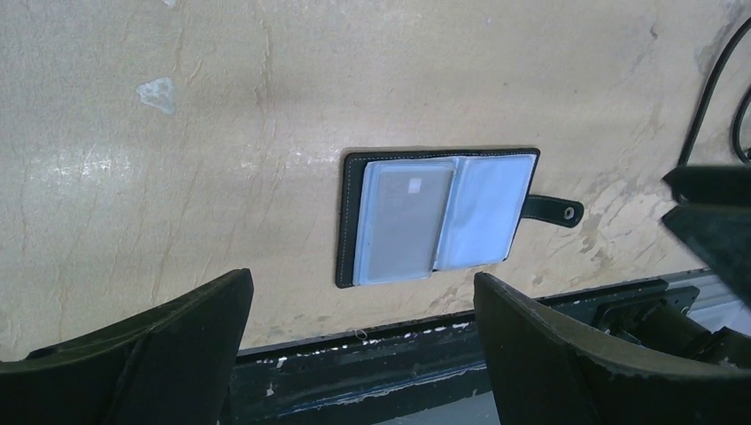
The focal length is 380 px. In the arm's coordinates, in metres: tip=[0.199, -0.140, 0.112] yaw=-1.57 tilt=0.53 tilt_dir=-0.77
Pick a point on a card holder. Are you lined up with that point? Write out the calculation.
Card holder: pixel (437, 205)
Spot straight below the gripper: (302, 183)
Error right in the image ≈ 0.093 m
Error up in the image ≈ -0.027 m
Image right, in the arm's axes = (cos(yaw), sin(yaw)) = (cos(-1.57), sin(-1.57)) = (0.001, -1.000)
Image up, in the arm's axes = (-sin(yaw), cos(yaw)) = (1.000, 0.001)
Move = error right × image right + error up × image up = 0.093 × (0.001, -1.000) + (-0.027) × (1.000, 0.001) = (-0.027, -0.093) m
Target = tip + move = (0.199, -0.140) + (-0.027, -0.093) = (0.172, -0.233) m
Length of the move = √((-0.027)² + (-0.093)²) = 0.097 m
Lined up (within 0.02 m)? 0.097 ≥ 0.02, so no
